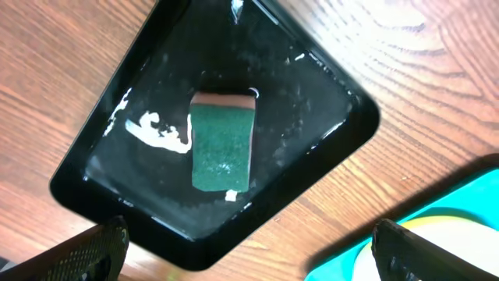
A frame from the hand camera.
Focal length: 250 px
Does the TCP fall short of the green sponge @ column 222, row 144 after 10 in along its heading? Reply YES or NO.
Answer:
NO
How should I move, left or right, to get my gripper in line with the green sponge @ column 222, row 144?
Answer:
left
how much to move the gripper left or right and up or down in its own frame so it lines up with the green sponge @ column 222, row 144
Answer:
left by 0.9 in, down by 1.2 in
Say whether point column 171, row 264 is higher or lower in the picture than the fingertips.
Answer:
lower
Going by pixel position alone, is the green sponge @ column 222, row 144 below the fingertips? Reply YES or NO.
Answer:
NO
